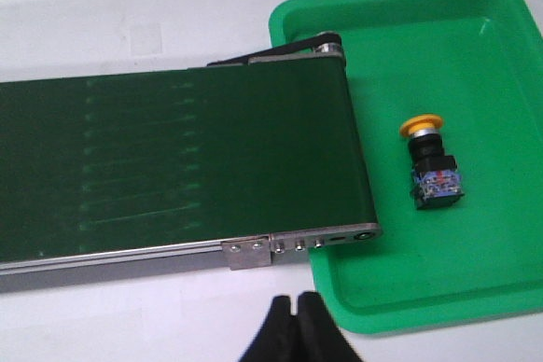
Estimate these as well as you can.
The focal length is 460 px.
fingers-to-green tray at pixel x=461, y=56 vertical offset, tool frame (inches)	up: 1.8
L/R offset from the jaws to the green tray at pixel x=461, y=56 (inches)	right: 6.5
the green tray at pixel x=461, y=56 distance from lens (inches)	18.7
